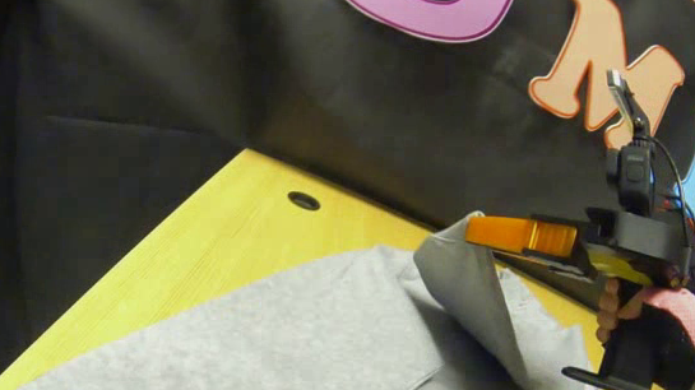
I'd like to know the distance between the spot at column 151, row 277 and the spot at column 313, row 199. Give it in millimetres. about 340 mm
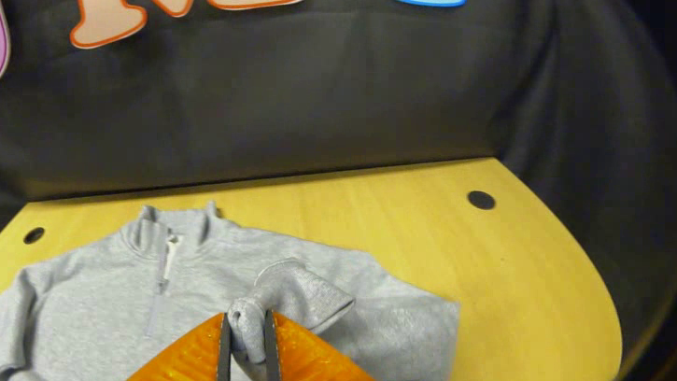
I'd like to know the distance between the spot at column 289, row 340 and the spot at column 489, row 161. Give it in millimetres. about 694 mm
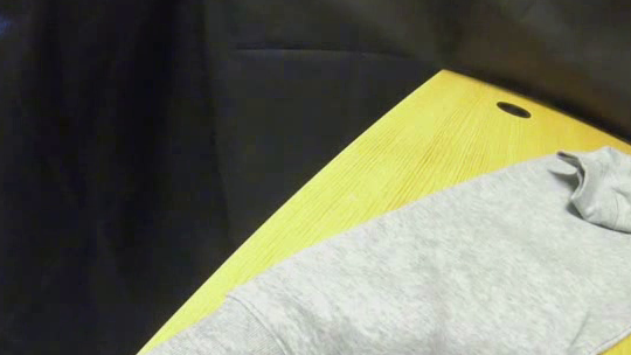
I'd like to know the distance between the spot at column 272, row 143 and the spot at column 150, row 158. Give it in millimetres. about 231 mm
